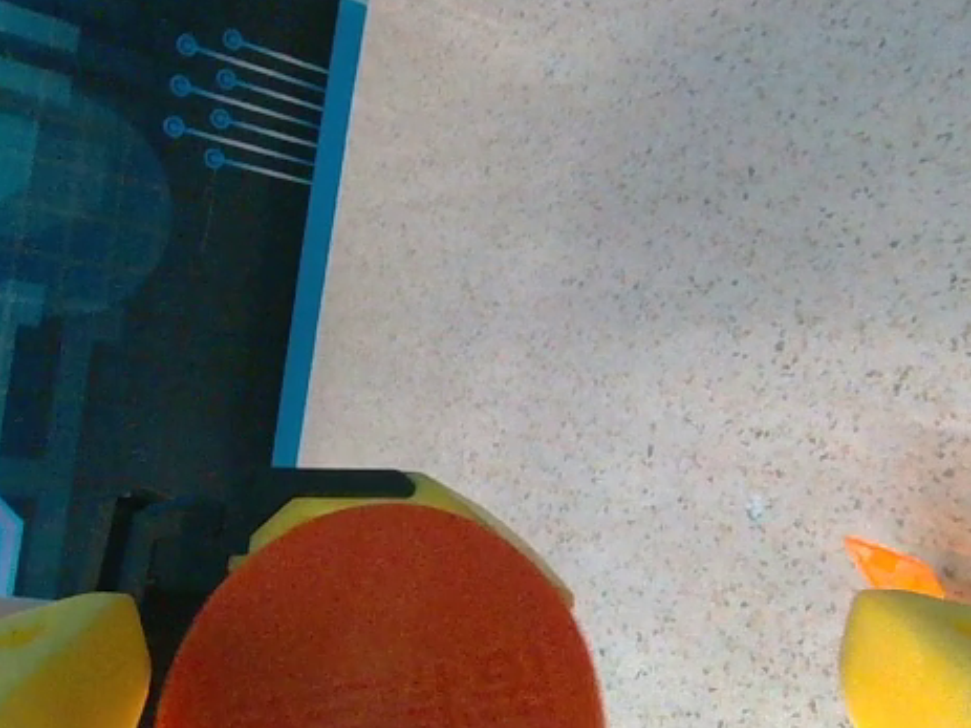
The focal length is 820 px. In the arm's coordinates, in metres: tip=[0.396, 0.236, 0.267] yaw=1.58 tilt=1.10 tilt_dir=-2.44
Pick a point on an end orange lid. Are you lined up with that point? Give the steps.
End orange lid: at (384, 668)
Spot straight below the gripper: (491, 634)
Error right in the image ≈ -0.005 m
Error up in the image ≈ -0.003 m
Image right, in the arm's axes = (cos(yaw), sin(yaw)) = (cos(1.58), sin(1.58)) = (-0.009, 1.000)
Image up, in the arm's axes = (-sin(yaw), cos(yaw)) = (-1.000, -0.009)
Move = error right × image right + error up × image up = -0.005 × (-0.009, 1.000) + (-0.003) × (-1.000, -0.009) = (0.003, -0.005) m
Target = tip + move = (0.396, 0.236) + (0.003, -0.005) = (0.399, 0.231) m
Distance to move = √(0.003² + (-0.005)²) = 0.006 m
Lined up (within 0.02 m)? 0.006 < 0.02, so yes
